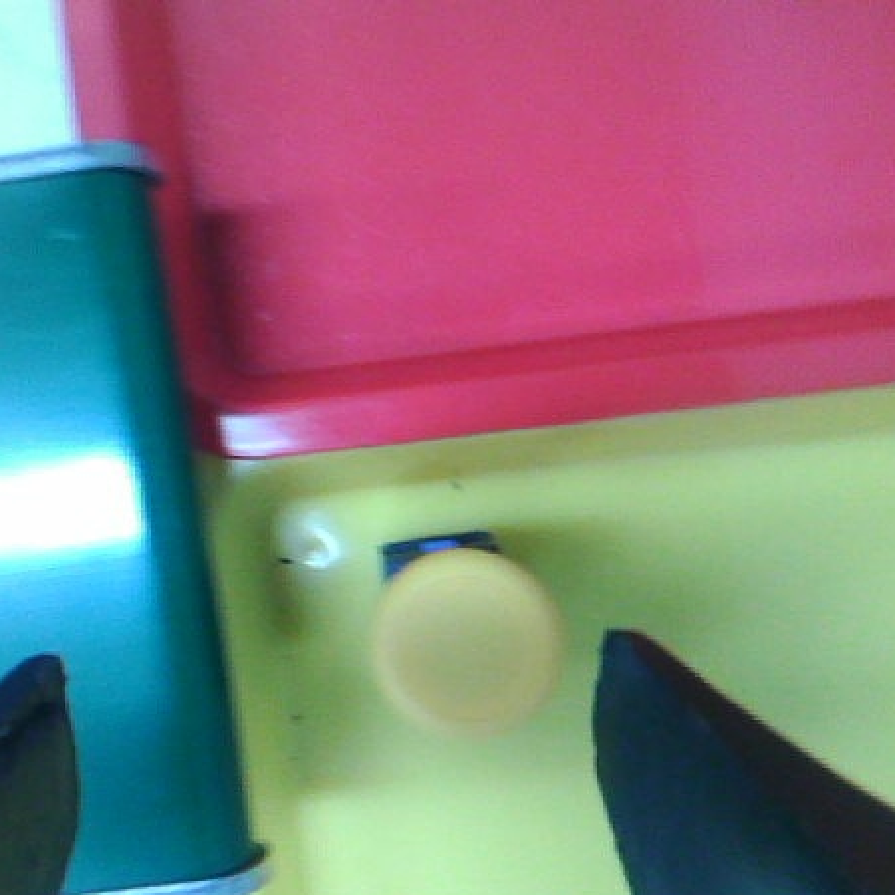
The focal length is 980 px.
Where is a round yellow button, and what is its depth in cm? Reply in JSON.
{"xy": [467, 639], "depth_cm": 19.2}
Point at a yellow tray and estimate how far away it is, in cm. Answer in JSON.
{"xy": [767, 538], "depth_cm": 26.4}
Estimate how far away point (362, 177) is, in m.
0.270
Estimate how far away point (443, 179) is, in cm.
27.0
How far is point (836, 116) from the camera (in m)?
0.265
